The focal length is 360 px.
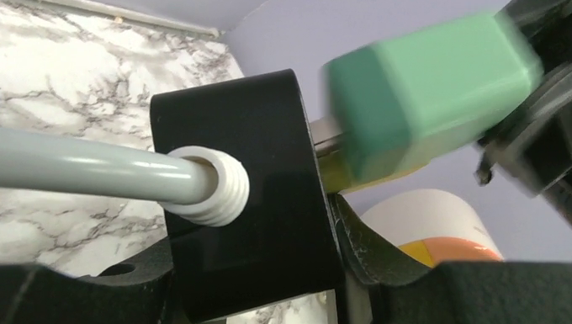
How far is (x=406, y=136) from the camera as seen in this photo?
0.09m

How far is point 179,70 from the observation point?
49.8cm

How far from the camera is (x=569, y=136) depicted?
14.2 centimetres

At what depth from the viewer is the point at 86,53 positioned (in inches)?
14.27

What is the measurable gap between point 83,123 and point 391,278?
327 mm

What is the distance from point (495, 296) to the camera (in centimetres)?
3.3

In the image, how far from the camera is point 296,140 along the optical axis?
2.98 inches

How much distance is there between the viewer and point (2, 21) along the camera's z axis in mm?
299

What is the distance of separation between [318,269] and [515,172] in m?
0.12

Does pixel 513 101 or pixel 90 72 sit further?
pixel 90 72

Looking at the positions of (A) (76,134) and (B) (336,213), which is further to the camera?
(A) (76,134)

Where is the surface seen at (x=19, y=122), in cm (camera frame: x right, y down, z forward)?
(-19.5, -2.9, 27.2)

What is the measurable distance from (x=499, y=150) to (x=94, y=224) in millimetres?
280

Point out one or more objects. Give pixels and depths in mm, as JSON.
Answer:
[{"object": "black power strip", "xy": [251, 200], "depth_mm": 72}]

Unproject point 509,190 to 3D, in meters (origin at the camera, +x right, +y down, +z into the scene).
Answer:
(0.396, 0.051, 0.628)

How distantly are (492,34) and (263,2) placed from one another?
2.154 ft

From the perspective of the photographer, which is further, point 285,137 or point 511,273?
point 285,137

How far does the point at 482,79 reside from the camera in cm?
9.2
